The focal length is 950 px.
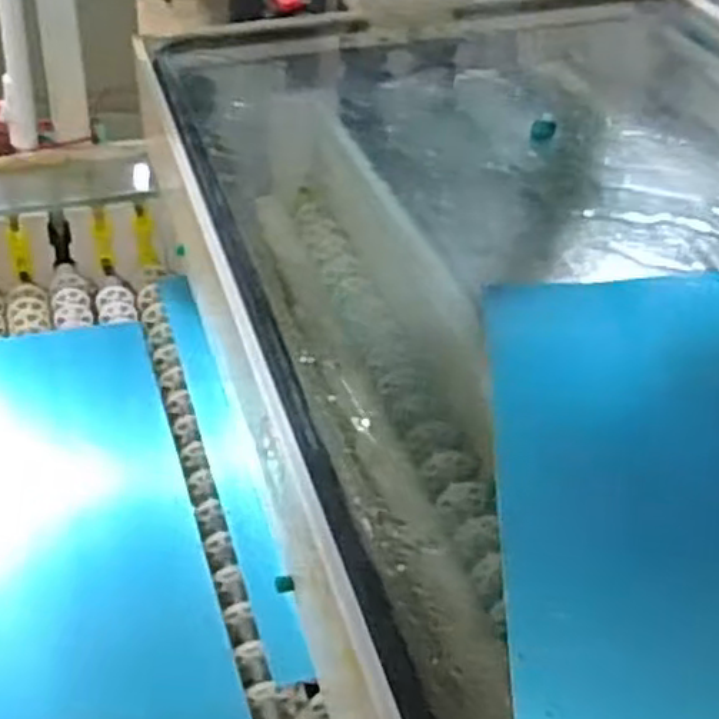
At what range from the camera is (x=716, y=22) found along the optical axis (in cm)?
113.8

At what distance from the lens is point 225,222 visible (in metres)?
0.78

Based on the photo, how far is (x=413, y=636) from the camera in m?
0.65

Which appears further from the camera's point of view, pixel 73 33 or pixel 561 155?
pixel 73 33

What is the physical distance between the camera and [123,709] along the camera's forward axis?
640 millimetres

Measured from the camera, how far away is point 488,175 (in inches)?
36.24

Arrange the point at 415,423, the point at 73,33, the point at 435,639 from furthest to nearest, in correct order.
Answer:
the point at 73,33
the point at 415,423
the point at 435,639

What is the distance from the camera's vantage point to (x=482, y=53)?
1201mm

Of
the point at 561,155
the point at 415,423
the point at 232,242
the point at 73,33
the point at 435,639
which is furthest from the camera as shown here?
the point at 73,33

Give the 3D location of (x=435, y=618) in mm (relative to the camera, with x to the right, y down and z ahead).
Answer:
(51, 179, 656)

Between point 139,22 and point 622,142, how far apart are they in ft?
1.91

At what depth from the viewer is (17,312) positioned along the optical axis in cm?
98.8

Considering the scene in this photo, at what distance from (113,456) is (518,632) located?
0.51 meters

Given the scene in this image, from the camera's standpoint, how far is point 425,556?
69.0 cm

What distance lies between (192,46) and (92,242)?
24.0 centimetres

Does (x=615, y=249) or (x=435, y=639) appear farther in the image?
(x=615, y=249)

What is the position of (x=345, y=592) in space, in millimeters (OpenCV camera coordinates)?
(-8, 124, 501)

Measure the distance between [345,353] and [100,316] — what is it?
0.941 feet

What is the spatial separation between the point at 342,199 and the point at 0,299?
381 mm

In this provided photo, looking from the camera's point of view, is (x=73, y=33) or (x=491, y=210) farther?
(x=73, y=33)

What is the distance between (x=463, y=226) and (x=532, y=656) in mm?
528

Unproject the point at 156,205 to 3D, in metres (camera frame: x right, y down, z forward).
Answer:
(-0.229, -0.172, 1.064)

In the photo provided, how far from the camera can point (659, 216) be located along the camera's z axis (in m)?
0.87
